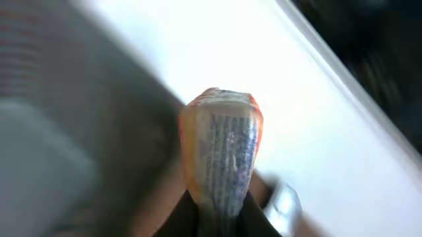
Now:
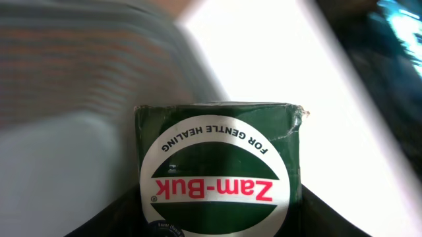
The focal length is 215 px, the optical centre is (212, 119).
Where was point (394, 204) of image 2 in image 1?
[349, 108]
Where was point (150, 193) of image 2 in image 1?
moved
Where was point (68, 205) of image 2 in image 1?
[11, 195]
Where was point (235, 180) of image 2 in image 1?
out of view
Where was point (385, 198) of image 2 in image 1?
[340, 105]
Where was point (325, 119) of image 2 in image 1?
[266, 41]
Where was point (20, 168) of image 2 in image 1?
out of view
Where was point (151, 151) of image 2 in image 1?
moved
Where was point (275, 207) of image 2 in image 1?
moved
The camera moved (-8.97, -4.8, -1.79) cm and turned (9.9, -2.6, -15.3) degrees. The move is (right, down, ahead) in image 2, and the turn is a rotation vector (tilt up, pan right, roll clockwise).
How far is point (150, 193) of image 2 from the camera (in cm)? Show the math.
Match in image 1: it moved, so can't triangulate
Estimated depth ≈ 8.0 cm
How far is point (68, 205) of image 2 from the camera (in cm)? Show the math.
Match in image 1: (11, 195)
Lens distortion: small
Without the rotation = (11, 195) rotated by (-9.9, 2.6, 15.3) degrees = (0, 178)
Parallax in x = 0 - 68 = -68 px
Pixels from centre = 0 - 212 = -212 px
Depth = (focal length × move right - pixels from centre × move ahead) / parallax = (215 × (-8.97) - (-212) × (-1.79)) / (-68) = (-1928.55 - 379.48) / (-68) = -2308.03 / (-68) = 33.9 cm
